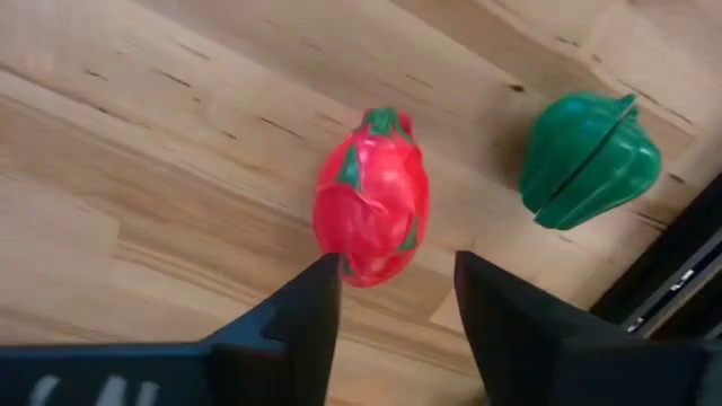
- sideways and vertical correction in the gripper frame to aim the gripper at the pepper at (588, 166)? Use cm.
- Right: 7.2 cm and up: 2.1 cm.
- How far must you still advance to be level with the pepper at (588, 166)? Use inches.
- 1.5 in.
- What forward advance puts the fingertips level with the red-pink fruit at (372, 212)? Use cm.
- 1.6 cm.
